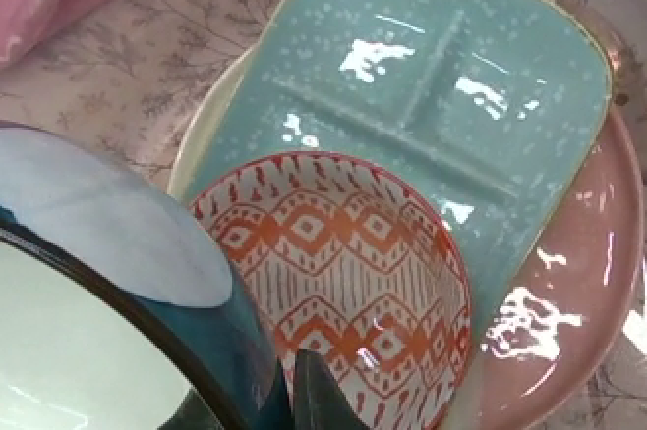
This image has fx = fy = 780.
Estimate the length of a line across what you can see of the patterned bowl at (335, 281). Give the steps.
True size ≈ 10.9 cm
Edges: (284, 154), (438, 428)
Size in the image = sqrt((438 - 284)^2 + (428 - 154)^2) = 314 px
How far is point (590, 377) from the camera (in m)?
0.32
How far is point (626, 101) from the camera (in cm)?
33.2
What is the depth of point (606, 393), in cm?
32.6
